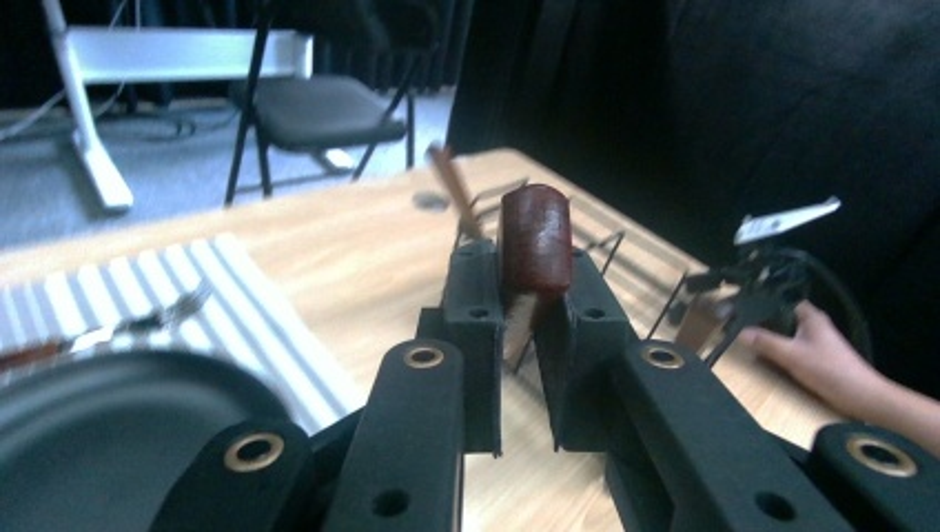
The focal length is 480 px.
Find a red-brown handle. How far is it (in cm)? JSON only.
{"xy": [535, 236], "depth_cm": 8.4}
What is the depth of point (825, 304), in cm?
112.4
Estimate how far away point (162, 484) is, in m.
0.287
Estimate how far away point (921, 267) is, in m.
1.067
